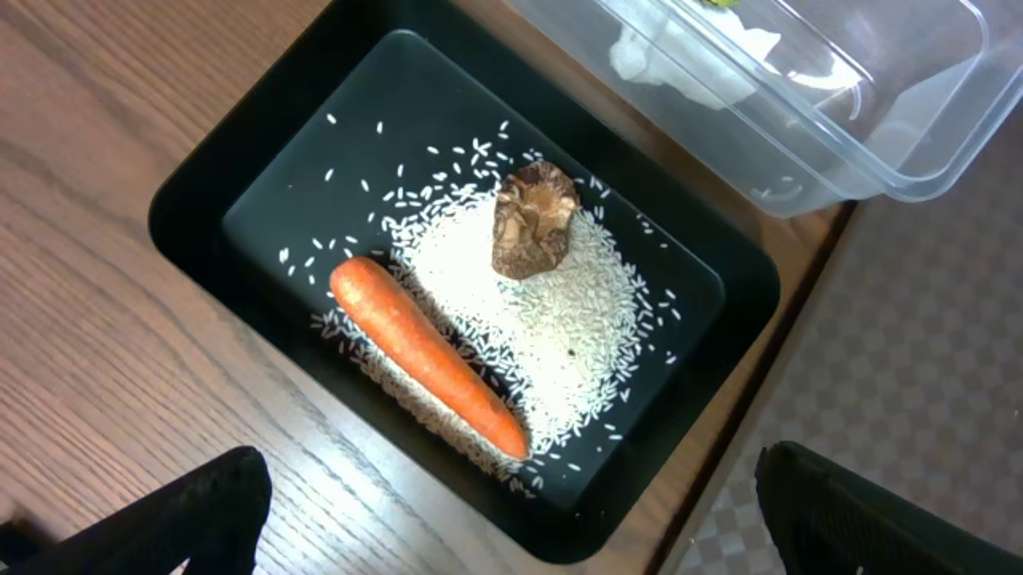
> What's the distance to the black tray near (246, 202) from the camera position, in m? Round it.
roughly 0.28 metres
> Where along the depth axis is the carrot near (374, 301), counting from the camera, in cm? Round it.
roughly 25 centimetres
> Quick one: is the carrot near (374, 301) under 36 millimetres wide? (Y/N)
Y
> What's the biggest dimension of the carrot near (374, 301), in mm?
roughly 134 millimetres
